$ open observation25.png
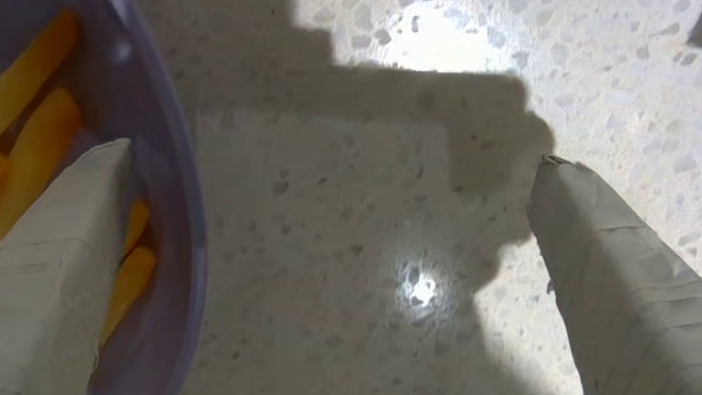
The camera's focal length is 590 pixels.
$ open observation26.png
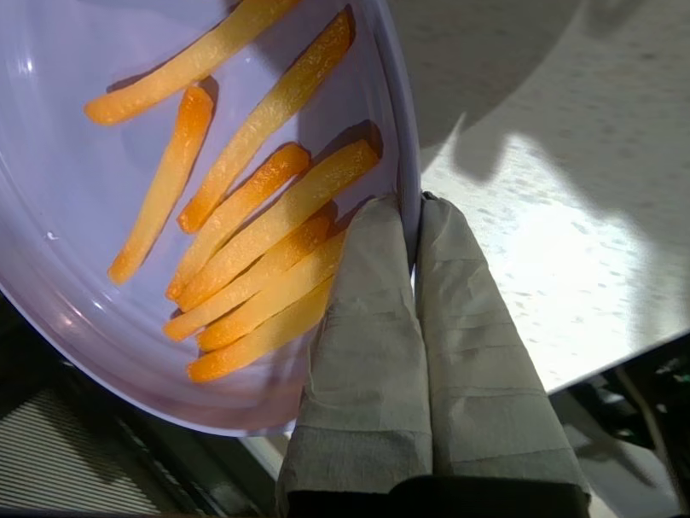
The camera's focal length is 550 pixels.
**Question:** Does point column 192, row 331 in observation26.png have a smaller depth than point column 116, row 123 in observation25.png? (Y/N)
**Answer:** N

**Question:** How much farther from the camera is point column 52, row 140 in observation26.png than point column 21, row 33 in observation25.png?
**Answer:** 63 millimeters

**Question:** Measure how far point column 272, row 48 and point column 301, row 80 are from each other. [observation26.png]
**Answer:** 13 millimeters

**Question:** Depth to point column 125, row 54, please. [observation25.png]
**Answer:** 129 millimeters

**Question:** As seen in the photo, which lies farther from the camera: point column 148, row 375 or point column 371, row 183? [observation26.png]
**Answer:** point column 148, row 375

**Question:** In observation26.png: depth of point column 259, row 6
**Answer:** 140 millimeters

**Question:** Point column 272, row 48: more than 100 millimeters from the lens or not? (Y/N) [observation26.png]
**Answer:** Y

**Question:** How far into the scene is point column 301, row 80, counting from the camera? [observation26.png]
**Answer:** 140 millimeters

